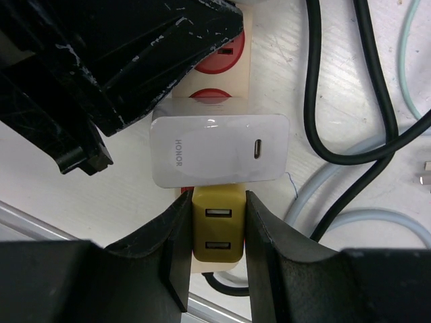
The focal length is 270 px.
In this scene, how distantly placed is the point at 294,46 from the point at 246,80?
4.6 centimetres

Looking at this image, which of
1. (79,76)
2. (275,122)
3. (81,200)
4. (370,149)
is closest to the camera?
(79,76)

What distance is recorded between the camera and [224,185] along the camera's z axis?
128 millimetres

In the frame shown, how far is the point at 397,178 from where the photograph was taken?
18.7 centimetres

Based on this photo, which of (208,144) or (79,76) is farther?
(208,144)

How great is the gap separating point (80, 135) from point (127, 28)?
4.3 centimetres

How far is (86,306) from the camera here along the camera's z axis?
0.134ft

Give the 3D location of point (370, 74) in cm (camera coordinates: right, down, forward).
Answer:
(10.0, -5.6, 16.9)

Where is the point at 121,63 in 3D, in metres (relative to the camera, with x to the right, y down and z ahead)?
(-0.036, -0.038, 0.103)

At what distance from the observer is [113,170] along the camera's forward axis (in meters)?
0.21

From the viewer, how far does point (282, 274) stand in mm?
59

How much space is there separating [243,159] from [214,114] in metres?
0.02

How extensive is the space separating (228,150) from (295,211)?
0.12 meters

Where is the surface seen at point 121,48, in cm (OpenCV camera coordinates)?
(-3.5, -4.3, 10.1)

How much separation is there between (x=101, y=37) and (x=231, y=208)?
87 mm

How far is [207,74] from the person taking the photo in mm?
149

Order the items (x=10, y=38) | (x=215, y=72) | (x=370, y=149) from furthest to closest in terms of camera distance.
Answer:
(x=370, y=149) > (x=215, y=72) > (x=10, y=38)

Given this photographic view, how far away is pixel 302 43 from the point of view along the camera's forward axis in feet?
0.56

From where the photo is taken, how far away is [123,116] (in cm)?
11.2

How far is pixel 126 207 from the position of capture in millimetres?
220

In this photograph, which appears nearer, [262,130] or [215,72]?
[262,130]

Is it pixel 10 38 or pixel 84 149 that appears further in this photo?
pixel 84 149

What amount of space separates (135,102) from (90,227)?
161 millimetres
